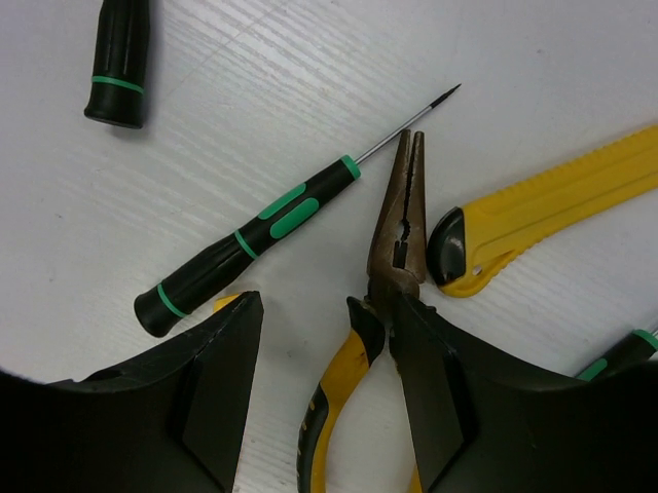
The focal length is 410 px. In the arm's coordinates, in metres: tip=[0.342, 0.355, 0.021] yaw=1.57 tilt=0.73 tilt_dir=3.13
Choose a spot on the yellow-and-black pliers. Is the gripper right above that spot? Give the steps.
Yellow-and-black pliers: pixel (403, 221)
Going straight down, the gripper lands at: (325, 293)
Error right in the picture ≈ 0.029 m
Error up in the picture ≈ 0.028 m
Picture right, in the arm's axes = (cos(yaw), sin(yaw)) = (cos(1.57), sin(1.57)) = (0.001, 1.000)
Picture up, in the arm's axes = (-sin(yaw), cos(yaw)) = (-1.000, 0.001)
Move = error right × picture right + error up × picture up = 0.029 × (0.001, 1.000) + 0.028 × (-1.000, 0.001) = (-0.028, 0.029) m
Target = tip + move = (0.342, 0.355) + (-0.028, 0.029) = (0.314, 0.384) m
Length of the move = √((-0.028)² + 0.029²) = 0.040 m
Lined up (within 0.02 m)? 0.040 ≥ 0.02, so no
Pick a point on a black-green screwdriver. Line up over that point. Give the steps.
Black-green screwdriver: pixel (247, 241)
Going straight down, the gripper lands at: (325, 293)
Error right in the picture ≈ -0.028 m
Error up in the picture ≈ 0.022 m
Picture right, in the arm's axes = (cos(yaw), sin(yaw)) = (cos(1.57), sin(1.57)) = (0.001, 1.000)
Picture up, in the arm's axes = (-sin(yaw), cos(yaw)) = (-1.000, 0.001)
Move = error right × picture right + error up × picture up = -0.028 × (0.001, 1.000) + 0.022 × (-1.000, 0.001) = (-0.022, -0.028) m
Target = tip + move = (0.342, 0.355) + (-0.022, -0.028) = (0.320, 0.327) m
Length of the move = √((-0.022)² + (-0.028)²) = 0.036 m
Lined up to begin with (within 0.02 m)? 0.036 ≥ 0.02, so no
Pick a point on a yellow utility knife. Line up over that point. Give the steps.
Yellow utility knife: pixel (545, 205)
Going straight down, the gripper lands at: (325, 293)
Error right in the picture ≈ 0.081 m
Error up in the picture ≈ 0.034 m
Picture right, in the arm's axes = (cos(yaw), sin(yaw)) = (cos(1.57), sin(1.57)) = (0.001, 1.000)
Picture up, in the arm's axes = (-sin(yaw), cos(yaw)) = (-1.000, 0.001)
Move = error right × picture right + error up × picture up = 0.081 × (0.001, 1.000) + 0.034 × (-1.000, 0.001) = (-0.034, 0.081) m
Target = tip + move = (0.342, 0.355) + (-0.034, 0.081) = (0.308, 0.436) m
Length of the move = √((-0.034)² + 0.081²) = 0.088 m
Lined up to begin with (within 0.02 m)? 0.088 ≥ 0.02, so no
